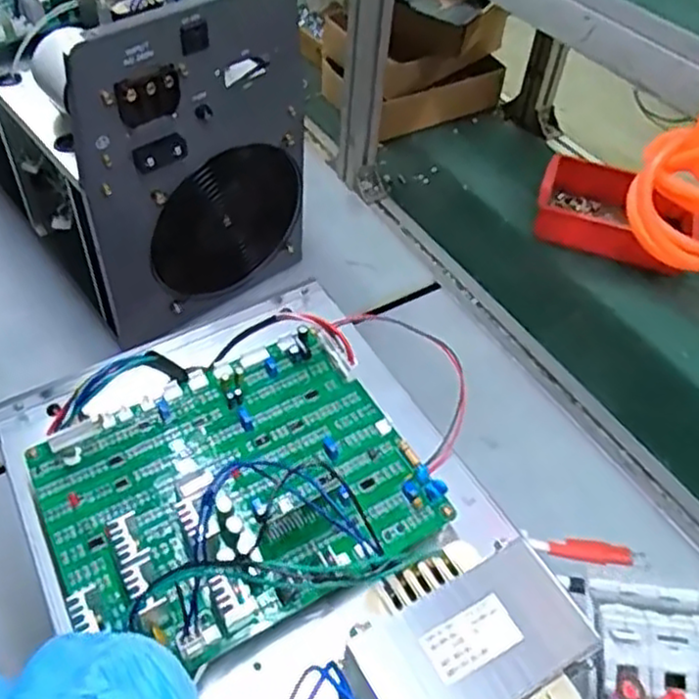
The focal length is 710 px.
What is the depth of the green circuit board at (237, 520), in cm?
42.0
